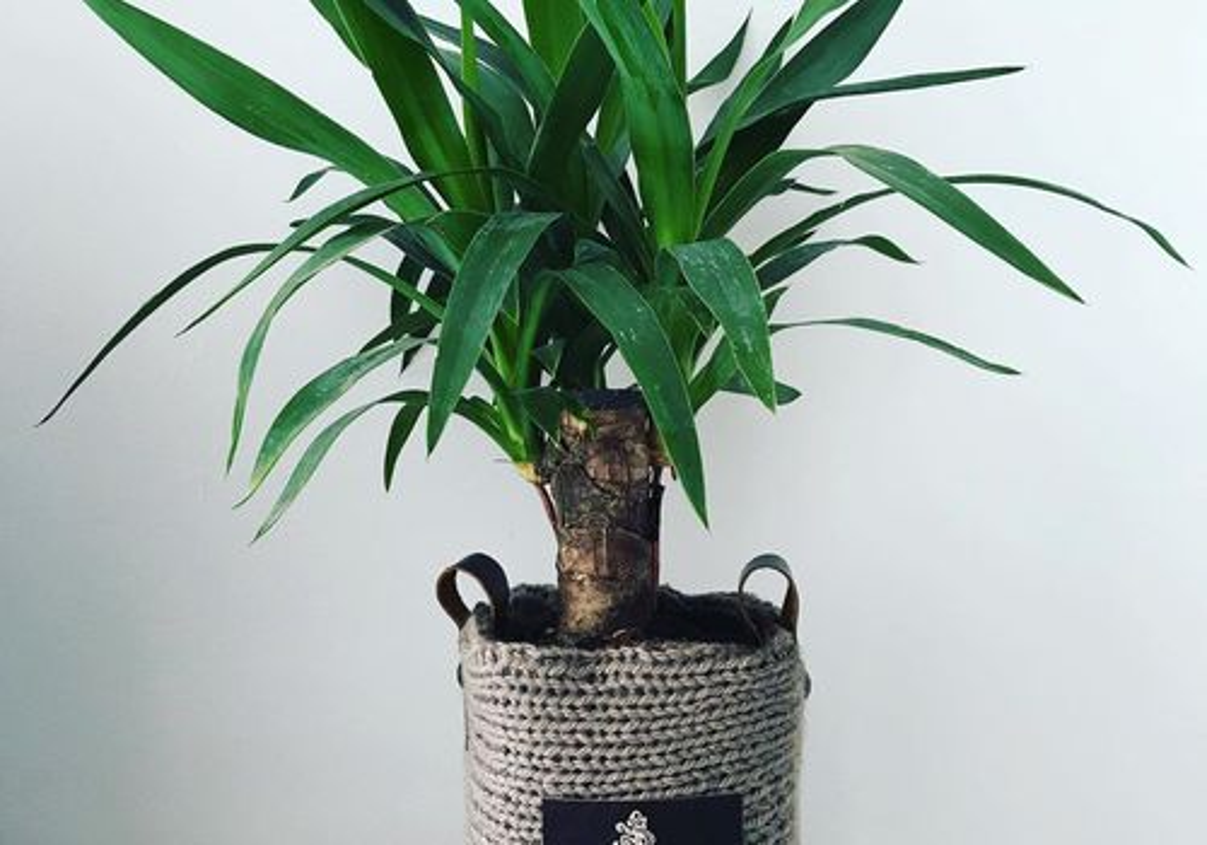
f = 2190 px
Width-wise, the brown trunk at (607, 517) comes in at 6.2 cm.
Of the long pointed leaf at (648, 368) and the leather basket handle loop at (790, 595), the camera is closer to the long pointed leaf.
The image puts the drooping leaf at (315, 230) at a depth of 112.7 cm.
